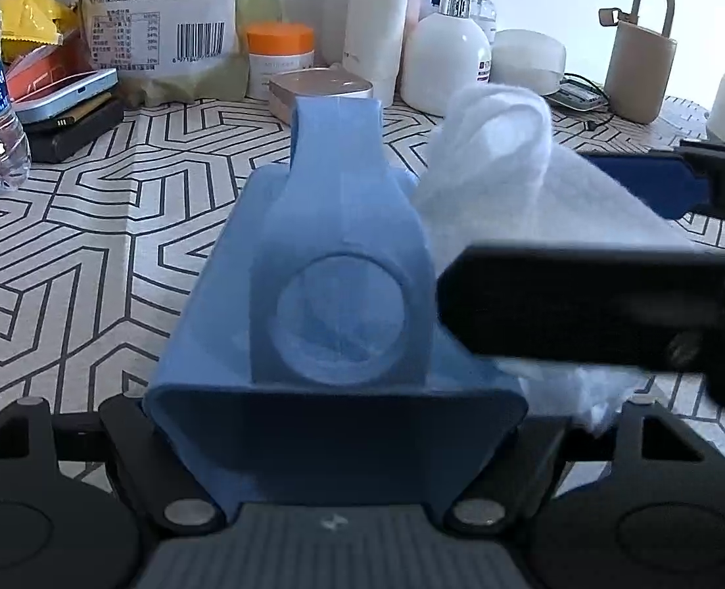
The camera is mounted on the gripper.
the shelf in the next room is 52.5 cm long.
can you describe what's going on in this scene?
a black gripper is right up against a blue plastic object with a wide opening, on a surface covered in a black and white geometric pattern. a crumpled white tissue or cloth sits beside it, with another dark arm-like part reaching in from the right. bottles, jars and a packet are lined up at the back.
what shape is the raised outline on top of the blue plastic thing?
a circle
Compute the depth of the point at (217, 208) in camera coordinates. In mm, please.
245
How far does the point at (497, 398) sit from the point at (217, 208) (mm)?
207
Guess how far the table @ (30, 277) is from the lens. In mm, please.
181
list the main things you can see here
blue plastic object, white tissue or cloth, black gripper parts, bottles, jars, packet, patterned cover
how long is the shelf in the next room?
52.5 cm
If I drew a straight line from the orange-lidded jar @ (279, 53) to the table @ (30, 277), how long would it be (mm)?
253
